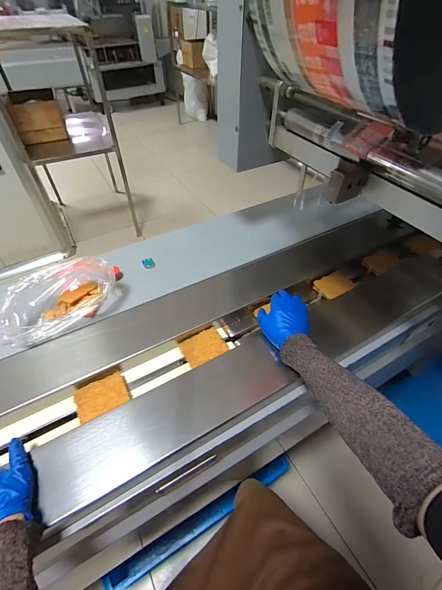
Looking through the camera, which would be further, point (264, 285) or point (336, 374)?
point (264, 285)

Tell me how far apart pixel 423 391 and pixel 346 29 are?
1.65 m

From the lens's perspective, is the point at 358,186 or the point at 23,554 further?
the point at 358,186

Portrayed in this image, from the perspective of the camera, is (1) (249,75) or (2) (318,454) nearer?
(1) (249,75)

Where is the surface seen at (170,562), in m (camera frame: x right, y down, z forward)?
(-0.171, 0.904, 0.983)

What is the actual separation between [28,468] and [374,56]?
0.66 meters

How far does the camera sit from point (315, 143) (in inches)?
21.38

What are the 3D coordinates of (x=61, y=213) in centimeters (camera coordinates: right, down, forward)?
(-133.0, -67.7, 243.1)

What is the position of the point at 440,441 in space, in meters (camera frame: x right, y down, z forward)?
(1.243, 0.827, 1.644)

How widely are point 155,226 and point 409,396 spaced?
6.825ft

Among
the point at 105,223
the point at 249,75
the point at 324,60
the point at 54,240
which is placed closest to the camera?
the point at 324,60

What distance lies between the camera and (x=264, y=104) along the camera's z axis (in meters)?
0.64

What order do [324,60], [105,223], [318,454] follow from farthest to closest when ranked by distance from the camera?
[105,223]
[318,454]
[324,60]

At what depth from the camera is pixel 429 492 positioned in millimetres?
272

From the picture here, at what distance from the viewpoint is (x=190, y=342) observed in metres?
0.63

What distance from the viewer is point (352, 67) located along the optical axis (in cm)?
29.3

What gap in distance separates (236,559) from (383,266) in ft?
2.47

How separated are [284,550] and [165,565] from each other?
2.263 ft

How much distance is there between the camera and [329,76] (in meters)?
0.33

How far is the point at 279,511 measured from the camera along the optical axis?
61.7 cm

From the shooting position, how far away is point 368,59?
0.27 metres

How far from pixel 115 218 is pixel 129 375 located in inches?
88.31

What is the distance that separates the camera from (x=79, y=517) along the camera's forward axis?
454 mm
